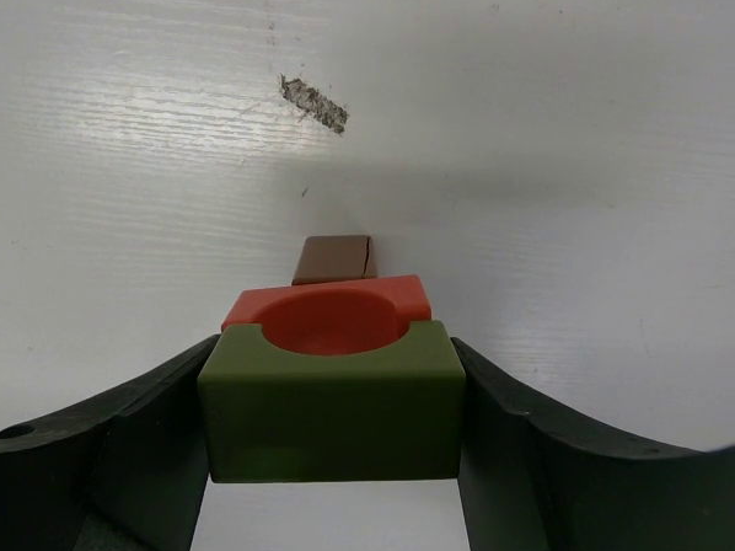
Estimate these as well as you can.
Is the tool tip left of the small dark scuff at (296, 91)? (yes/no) no
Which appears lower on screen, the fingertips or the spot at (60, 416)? The spot at (60, 416) is lower in the camera image.
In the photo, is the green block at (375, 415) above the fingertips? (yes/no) No.
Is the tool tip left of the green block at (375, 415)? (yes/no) yes
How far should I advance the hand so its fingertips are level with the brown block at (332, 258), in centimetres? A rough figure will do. 4 centimetres forward.
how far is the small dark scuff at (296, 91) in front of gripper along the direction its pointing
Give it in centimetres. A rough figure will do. 11 centimetres from the fingertips.
